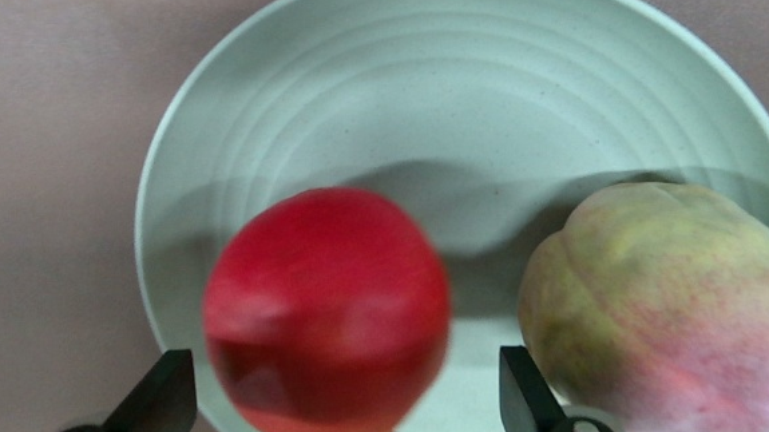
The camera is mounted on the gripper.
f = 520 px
I need to point straight at the round red fruit seen at (329,312). How much left/right, how much up/down?
(a) left 0.1 inches / down 1.0 inches
(b) left 0.1 inches / up 1.0 inches
b
The pale green plate seen at (459,74) within 6 inches of the fingers' ends?
(a) Yes
(b) No
a
How far across, left or right, is the peach seen at (665,309) from the jaws?
(a) right 3.2 inches
(b) left 3.2 inches
a
